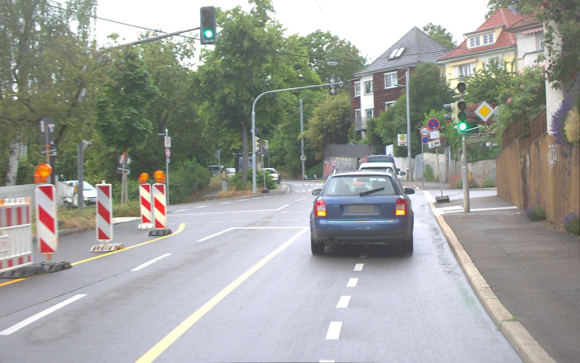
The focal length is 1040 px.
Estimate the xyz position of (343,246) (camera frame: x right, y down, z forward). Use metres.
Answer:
(0.88, 1.09, 16.52)

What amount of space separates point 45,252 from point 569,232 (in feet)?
33.4

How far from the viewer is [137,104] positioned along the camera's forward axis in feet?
115

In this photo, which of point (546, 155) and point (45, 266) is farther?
point (546, 155)

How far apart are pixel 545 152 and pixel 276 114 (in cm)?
3779

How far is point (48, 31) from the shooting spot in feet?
113

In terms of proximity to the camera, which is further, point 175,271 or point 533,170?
point 533,170

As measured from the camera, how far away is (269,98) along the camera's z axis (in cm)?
6010

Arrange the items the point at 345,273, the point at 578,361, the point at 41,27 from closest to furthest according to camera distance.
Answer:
the point at 578,361 < the point at 345,273 < the point at 41,27

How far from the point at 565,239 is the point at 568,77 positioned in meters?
4.20

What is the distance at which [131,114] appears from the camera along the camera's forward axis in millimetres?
34771

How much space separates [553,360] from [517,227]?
14.3 metres

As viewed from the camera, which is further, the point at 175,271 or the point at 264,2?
the point at 264,2

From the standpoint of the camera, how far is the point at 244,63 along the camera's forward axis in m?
60.2

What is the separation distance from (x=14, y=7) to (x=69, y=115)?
9657 millimetres

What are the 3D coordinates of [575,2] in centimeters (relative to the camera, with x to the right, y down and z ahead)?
(570, -345, 2055)

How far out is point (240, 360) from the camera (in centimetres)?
828

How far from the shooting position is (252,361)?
822 centimetres

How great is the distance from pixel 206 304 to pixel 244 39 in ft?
160

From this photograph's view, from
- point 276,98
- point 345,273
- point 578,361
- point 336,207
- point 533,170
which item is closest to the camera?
point 578,361

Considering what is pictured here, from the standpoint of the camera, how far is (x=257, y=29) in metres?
58.1

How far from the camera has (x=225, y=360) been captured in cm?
827

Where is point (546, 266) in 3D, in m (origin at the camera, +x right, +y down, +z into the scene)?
(3.58, 1.21, 14.35)
